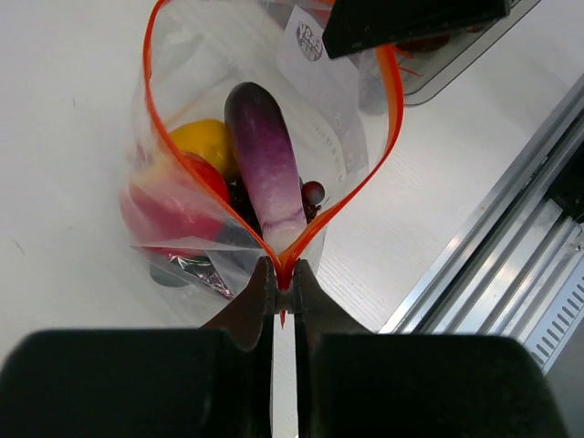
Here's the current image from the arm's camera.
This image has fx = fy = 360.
Question: Check: the spot at (486, 327) nearer than 20 cm to camera?
Answer: No

Question: Locate a purple eggplant and estimate the distance from the camera (cm).
Answer: (265, 155), 24.7 cm

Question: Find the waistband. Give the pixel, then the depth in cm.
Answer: No waistband in this image

Question: Locate a yellow fruit and estimate the distance from the camera (cm).
Answer: (202, 141), 27.7 cm

